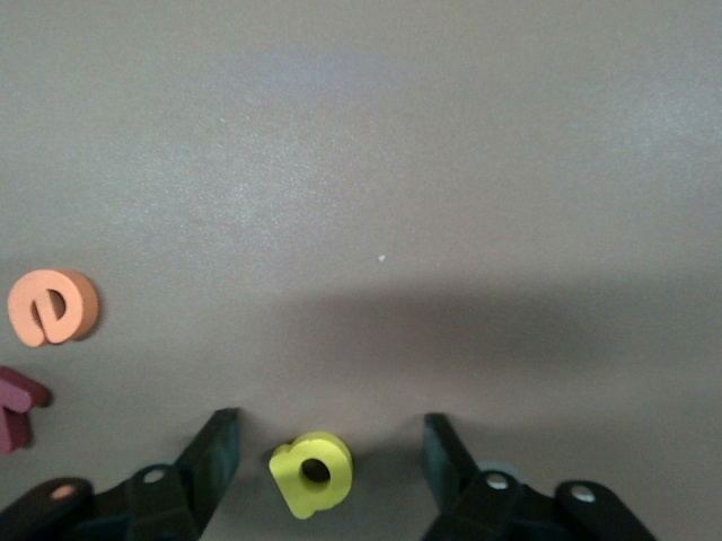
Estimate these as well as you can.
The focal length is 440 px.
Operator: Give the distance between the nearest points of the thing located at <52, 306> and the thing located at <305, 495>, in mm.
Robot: 75
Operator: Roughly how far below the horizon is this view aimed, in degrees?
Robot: 87
